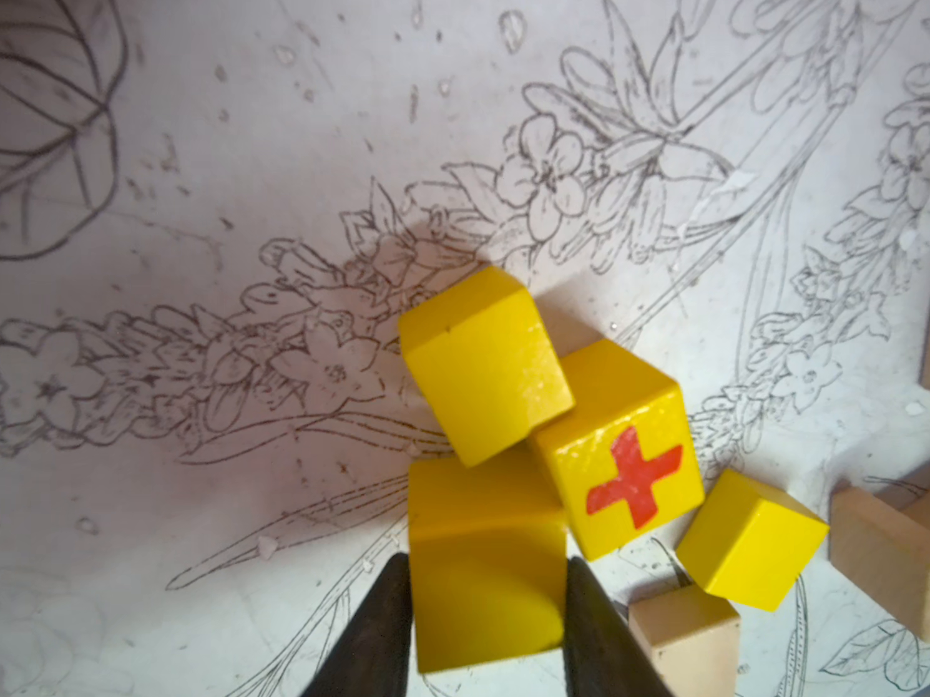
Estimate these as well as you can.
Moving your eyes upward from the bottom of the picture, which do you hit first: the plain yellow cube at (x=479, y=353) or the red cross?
the red cross

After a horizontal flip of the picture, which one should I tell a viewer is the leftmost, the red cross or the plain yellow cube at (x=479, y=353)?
the red cross

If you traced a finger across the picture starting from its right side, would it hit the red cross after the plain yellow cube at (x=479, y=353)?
no

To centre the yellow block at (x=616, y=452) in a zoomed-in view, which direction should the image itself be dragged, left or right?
left

